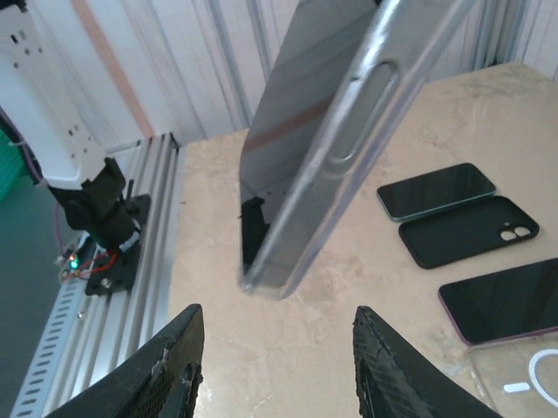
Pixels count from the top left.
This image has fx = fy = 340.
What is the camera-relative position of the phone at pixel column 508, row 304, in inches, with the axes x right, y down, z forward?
(9.4, 4.0, 13.8)
